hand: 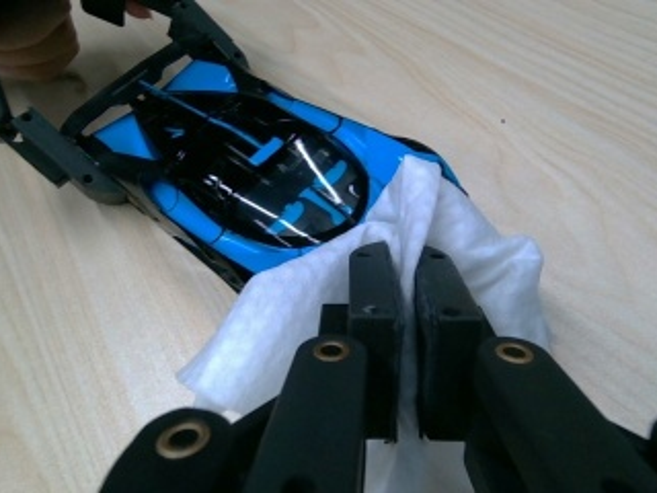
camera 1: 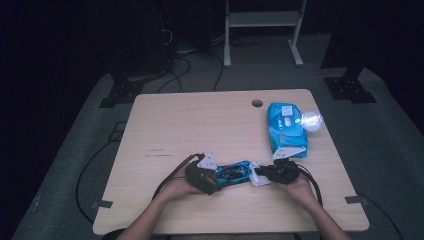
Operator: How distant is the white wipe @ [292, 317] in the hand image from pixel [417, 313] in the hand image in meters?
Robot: 0.025
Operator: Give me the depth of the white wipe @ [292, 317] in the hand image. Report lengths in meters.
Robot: 0.090
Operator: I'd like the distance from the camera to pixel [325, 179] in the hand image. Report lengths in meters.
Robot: 0.136
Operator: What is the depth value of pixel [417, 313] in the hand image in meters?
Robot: 0.080
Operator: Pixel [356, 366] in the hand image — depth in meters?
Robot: 0.062
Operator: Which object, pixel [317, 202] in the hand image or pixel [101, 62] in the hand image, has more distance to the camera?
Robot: pixel [101, 62] in the hand image
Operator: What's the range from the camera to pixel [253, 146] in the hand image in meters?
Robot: 0.146
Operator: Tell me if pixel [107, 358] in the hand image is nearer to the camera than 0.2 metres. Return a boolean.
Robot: true
